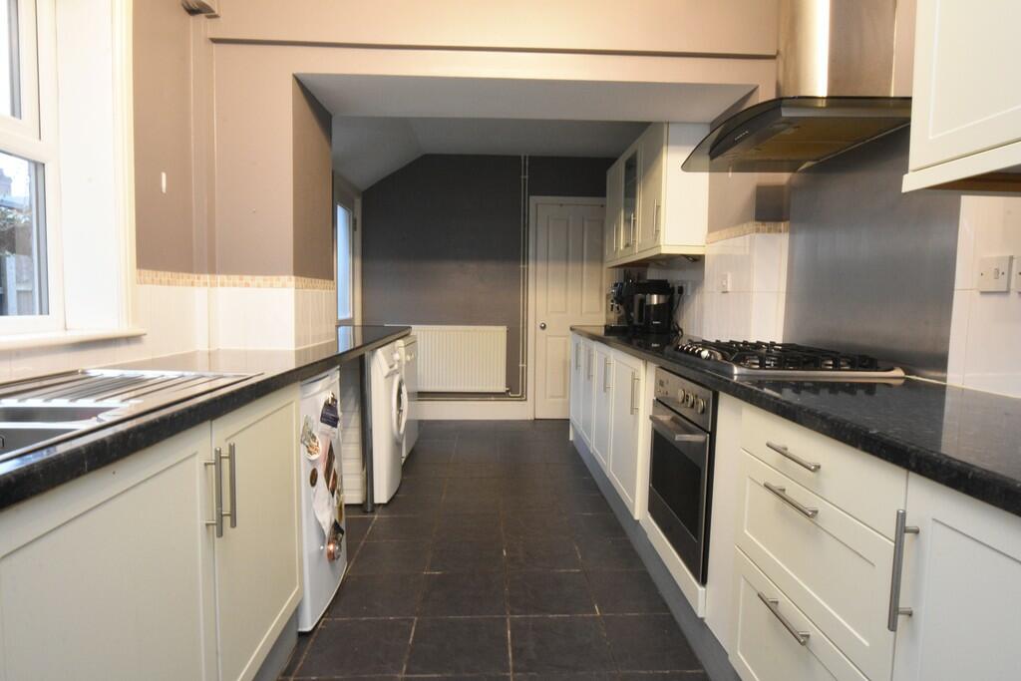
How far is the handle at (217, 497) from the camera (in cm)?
115.7
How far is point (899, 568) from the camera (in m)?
0.85
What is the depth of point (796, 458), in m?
1.08
